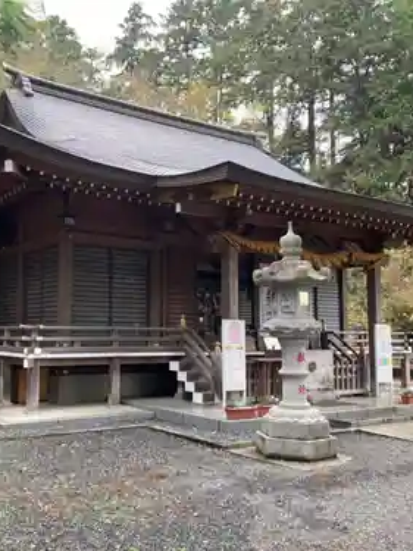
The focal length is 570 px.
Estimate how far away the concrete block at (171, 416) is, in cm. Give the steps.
Endpoints: (155, 413), (183, 419)
Real size ~ 35.6 cm
Size in the image = sqrt((183 - 155)**2 + (419 - 413)**2) = 29 px
Depth = focal length * real size / size in the image = 570 * 35.6 / 29 = 699.7 cm
